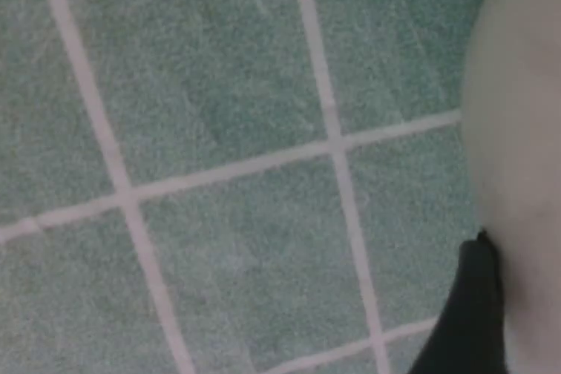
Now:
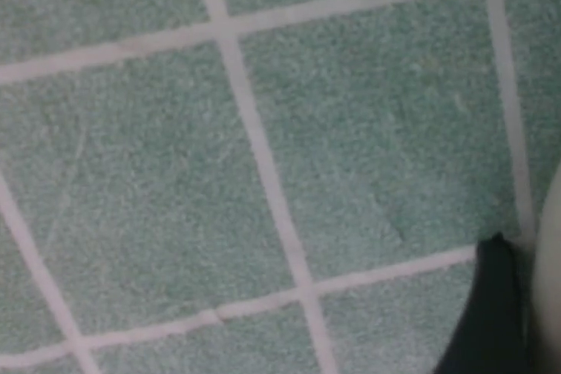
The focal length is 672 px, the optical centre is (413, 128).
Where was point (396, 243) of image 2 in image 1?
[212, 145]
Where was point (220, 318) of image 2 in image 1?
[40, 227]
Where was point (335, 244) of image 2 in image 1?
[154, 145]
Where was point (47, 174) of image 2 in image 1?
out of view
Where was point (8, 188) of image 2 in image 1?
out of view
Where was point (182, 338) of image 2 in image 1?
[2, 248]
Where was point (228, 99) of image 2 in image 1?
out of view
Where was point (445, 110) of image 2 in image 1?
[251, 14]
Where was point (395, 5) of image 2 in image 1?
out of view
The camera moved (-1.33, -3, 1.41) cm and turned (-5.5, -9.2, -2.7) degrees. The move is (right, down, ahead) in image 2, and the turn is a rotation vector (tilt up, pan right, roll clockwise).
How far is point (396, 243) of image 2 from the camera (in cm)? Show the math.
Match in image 1: (212, 145)
Lens distortion: small
Without the rotation = (212, 145) rotated by (5.5, 9.2, 2.7) degrees = (326, 74)
Disparity in y = 74 - 243 = -169 px
Pixels from centre = 74 - 128 = -54 px
Depth = (focal length · move down - pixels from centre · move ahead) / disparity = (672 · (-3) - (-54) · 1.41) / (-169) = (-2016 - (-76.14)) / (-169) = -1939.86 / (-169) = 11.5 cm
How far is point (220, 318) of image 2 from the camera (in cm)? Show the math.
Match in image 1: (40, 227)
Lens distortion: small
Without the rotation = (40, 227) rotated by (5.5, 9.2, 2.7) degrees = (171, 143)
Disparity in y = 143 - 318 = -175 px
Pixels from centre = 143 - 128 = 15 px
Depth = (focal length · move down - pixels from centre · move ahead) / disparity = (672 · (-3) - 15 · 1.41) / (-175) = (-2016 - 21.15) / (-175) = -2037.15 / (-175) = 11.6 cm
